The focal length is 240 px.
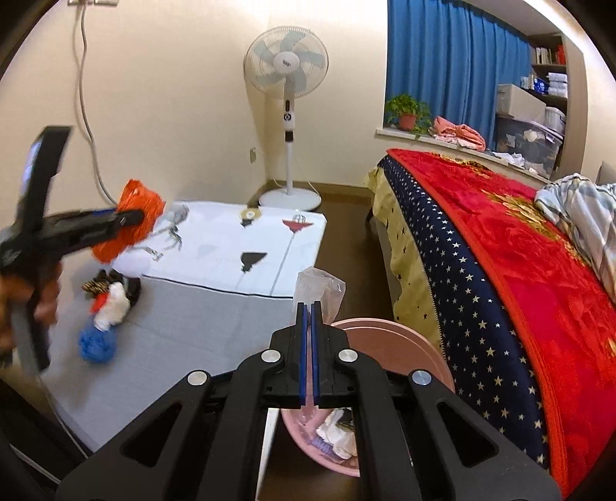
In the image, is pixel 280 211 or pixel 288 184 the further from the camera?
pixel 288 184

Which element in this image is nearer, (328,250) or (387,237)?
(387,237)

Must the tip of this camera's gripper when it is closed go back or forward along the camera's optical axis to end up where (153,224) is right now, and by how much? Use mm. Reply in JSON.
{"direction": "forward", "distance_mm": 115}

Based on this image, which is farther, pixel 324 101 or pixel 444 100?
pixel 444 100

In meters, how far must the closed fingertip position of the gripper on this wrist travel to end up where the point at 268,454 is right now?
0.209

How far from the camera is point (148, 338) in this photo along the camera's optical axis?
302 mm

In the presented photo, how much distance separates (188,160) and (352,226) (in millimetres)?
937

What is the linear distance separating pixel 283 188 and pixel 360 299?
3.251 ft

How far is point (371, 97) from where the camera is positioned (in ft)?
4.064

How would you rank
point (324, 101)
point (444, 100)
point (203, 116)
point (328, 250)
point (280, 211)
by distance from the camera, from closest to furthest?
point (280, 211), point (203, 116), point (328, 250), point (324, 101), point (444, 100)

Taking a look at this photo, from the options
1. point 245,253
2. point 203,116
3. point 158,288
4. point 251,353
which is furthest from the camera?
point 203,116

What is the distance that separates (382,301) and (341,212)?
0.713m

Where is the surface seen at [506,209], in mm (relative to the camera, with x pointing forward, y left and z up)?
(454, -525, 115)

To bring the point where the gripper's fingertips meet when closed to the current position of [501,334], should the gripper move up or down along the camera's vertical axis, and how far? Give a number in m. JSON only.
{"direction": "down", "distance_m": 0.059}

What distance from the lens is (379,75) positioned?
1.139 metres

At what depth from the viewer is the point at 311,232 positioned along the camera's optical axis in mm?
559

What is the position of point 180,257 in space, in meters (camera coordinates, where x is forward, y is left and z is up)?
(0.483, 0.290, -0.009)

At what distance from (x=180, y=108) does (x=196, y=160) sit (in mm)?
221

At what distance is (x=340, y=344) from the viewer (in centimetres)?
9.2

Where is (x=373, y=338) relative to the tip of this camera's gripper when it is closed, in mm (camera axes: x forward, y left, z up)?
(239, -108, -107)

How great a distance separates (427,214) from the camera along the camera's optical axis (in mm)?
464

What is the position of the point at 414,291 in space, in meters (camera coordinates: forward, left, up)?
(0.441, -0.216, -0.078)

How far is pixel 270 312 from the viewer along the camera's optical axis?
364mm

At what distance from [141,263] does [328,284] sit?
48.9cm

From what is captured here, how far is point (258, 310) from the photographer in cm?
36.7

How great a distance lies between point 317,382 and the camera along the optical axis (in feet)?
0.239

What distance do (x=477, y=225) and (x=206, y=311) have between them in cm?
50.9
